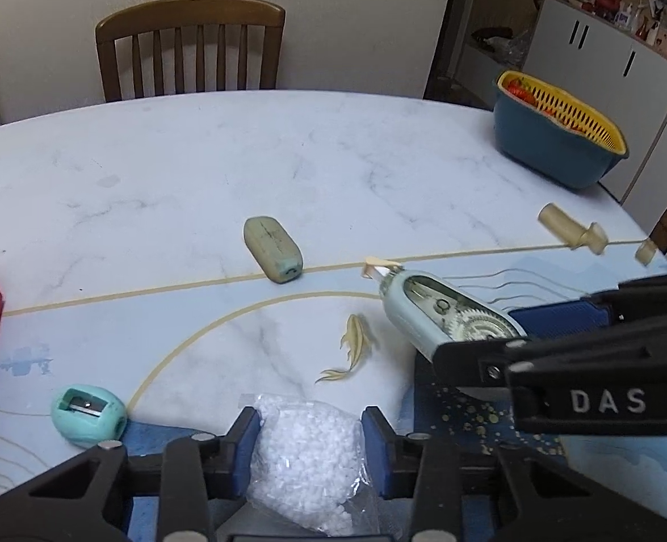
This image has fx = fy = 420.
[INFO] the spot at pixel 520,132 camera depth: 415 mm.
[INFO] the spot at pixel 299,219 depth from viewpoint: 310 mm.
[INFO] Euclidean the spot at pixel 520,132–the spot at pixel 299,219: 277 mm.
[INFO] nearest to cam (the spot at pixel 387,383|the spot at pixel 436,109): The spot at pixel 387,383.
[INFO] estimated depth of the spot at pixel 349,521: 126 mm.
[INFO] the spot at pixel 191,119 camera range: 404 mm.
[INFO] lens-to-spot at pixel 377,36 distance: 1110 mm.
